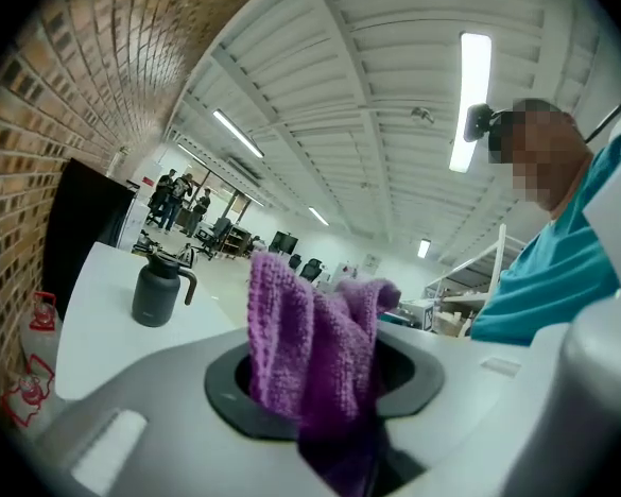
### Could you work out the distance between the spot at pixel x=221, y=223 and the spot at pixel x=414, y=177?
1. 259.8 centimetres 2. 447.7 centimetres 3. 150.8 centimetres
2. 447.7 centimetres

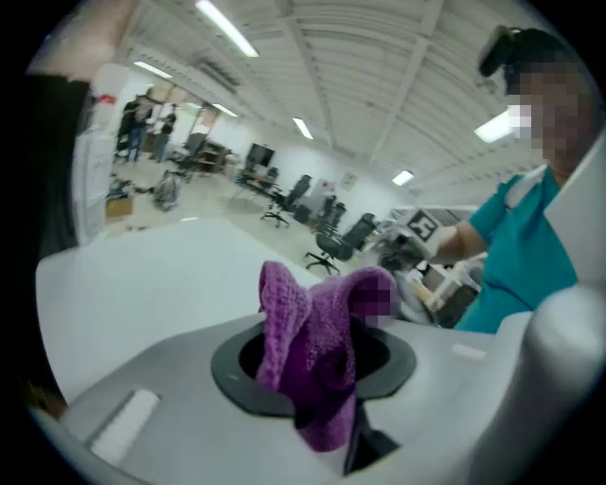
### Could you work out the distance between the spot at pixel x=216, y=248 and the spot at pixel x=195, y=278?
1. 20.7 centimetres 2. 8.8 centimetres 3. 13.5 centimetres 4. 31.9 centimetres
3. 13.5 centimetres

